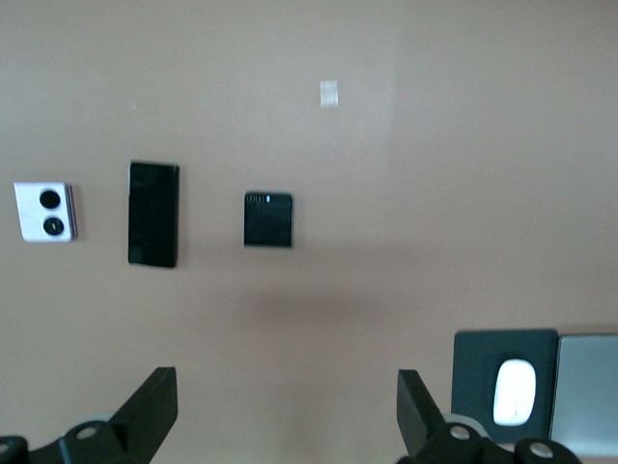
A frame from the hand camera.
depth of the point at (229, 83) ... 20.6 inches
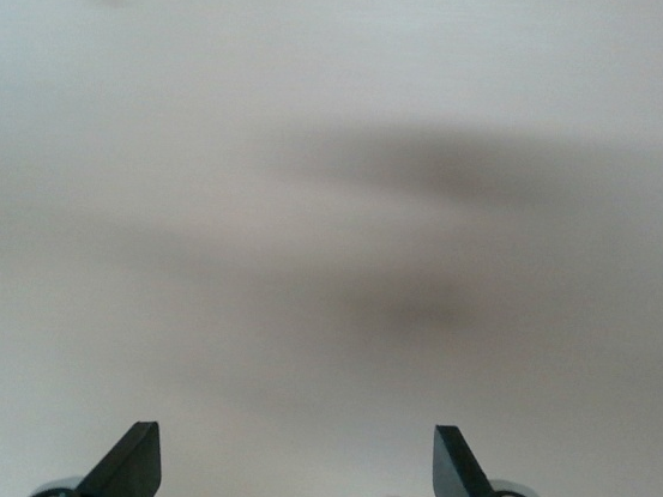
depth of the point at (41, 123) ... 12.5 inches
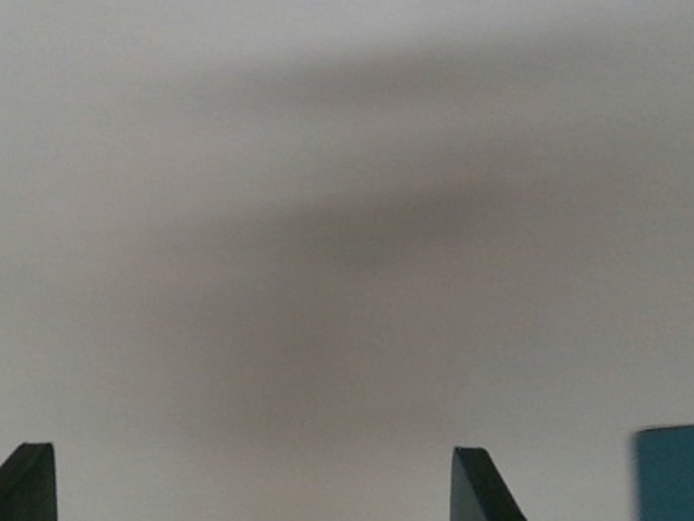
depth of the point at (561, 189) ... 16.4 inches
